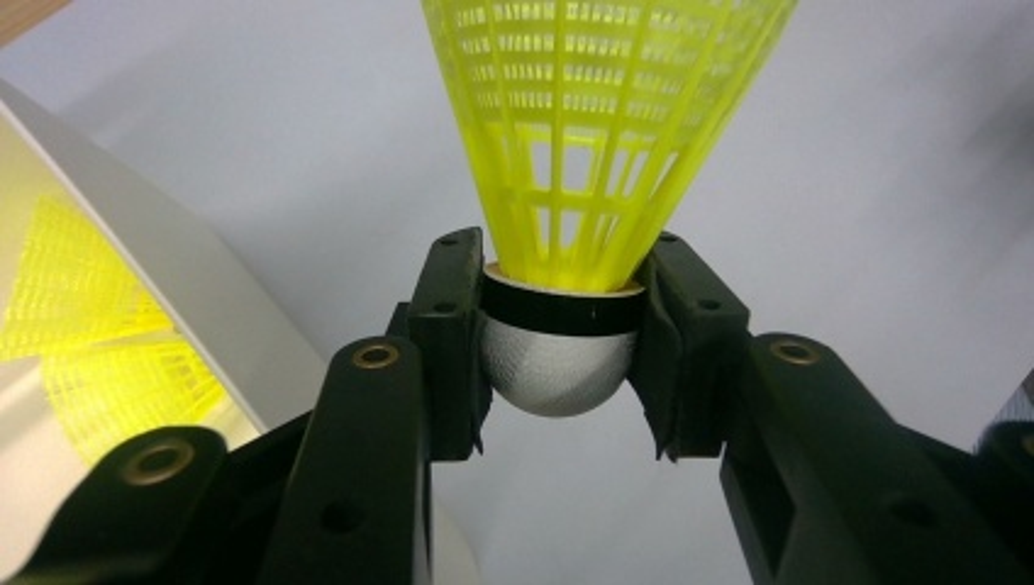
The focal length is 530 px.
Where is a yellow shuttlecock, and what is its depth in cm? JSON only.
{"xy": [81, 303], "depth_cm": 21.2}
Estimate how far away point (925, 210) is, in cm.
29.4
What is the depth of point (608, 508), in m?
0.253
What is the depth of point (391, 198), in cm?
27.6
